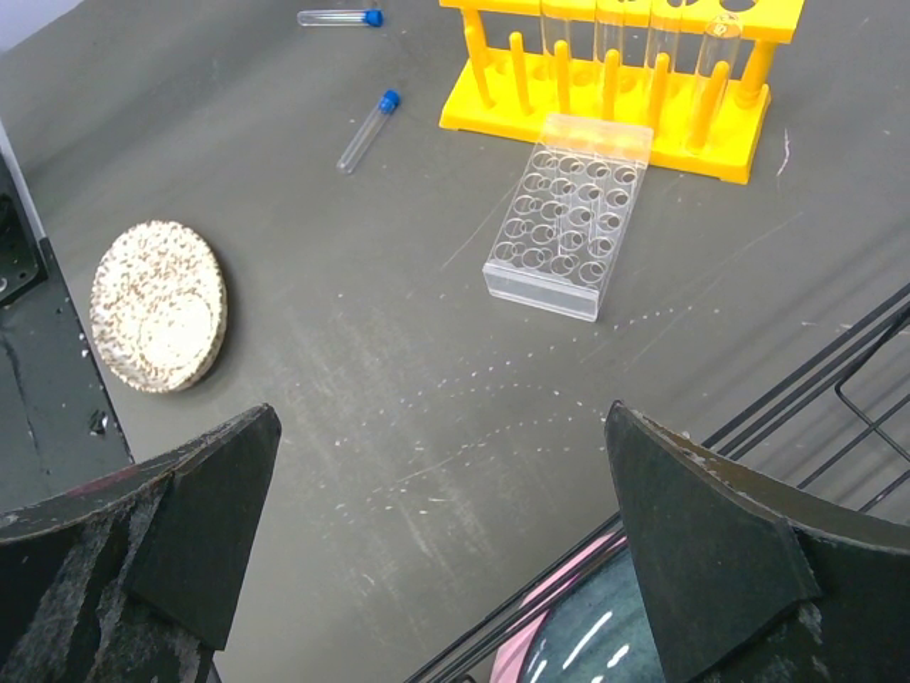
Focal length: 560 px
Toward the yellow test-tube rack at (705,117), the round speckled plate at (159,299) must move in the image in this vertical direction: up.
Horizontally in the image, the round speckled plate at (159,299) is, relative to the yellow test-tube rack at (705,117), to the left.
